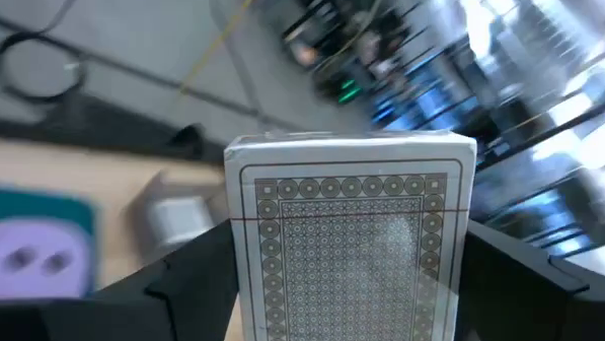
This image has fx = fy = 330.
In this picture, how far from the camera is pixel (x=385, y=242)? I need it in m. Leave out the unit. 0.09
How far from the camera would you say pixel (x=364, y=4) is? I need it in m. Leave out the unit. 4.11
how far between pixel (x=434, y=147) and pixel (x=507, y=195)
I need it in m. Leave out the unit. 3.99
